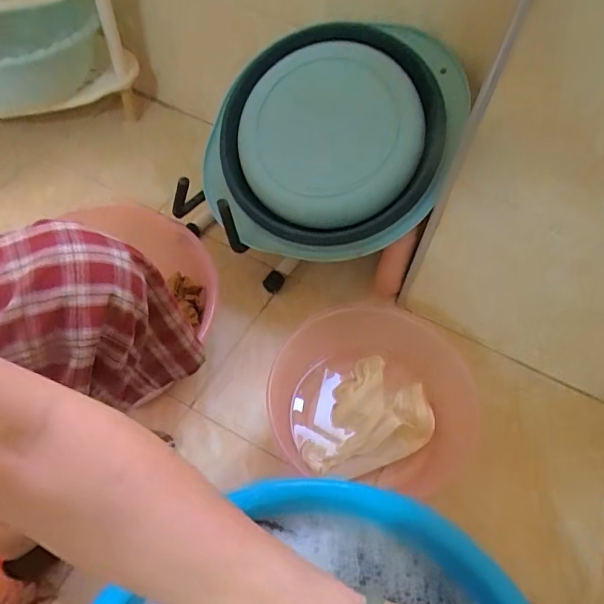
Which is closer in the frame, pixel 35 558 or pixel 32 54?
pixel 35 558

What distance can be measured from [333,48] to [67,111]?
59.2 centimetres

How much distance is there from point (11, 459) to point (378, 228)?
0.570 metres

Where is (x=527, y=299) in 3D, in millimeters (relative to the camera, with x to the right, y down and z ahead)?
(338, -3, 740)

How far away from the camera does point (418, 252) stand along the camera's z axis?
78.4cm

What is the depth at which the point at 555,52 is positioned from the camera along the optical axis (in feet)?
1.639

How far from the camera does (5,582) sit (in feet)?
1.987

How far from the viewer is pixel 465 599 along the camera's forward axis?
1.710 ft

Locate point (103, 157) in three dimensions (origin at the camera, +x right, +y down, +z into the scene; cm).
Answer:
(-40.7, -29.5, 100.9)

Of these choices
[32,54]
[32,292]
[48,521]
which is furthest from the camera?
[32,54]

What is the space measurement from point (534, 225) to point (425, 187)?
0.157 m

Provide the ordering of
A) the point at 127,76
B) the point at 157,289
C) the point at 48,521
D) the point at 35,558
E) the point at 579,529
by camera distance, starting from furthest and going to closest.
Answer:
the point at 127,76, the point at 579,529, the point at 35,558, the point at 157,289, the point at 48,521

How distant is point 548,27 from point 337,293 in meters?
0.513

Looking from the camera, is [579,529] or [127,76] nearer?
[579,529]

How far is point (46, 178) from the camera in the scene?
1027mm

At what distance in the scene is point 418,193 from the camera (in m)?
0.710

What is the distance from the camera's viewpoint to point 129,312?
0.389m

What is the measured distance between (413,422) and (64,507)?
1.816 feet

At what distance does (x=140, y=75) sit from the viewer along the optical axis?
1174 millimetres

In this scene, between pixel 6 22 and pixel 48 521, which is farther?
pixel 6 22

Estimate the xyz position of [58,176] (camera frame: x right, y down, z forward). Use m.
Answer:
(-0.507, -0.262, 1.028)

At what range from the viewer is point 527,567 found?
2.340 feet

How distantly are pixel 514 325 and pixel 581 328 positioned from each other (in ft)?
0.320
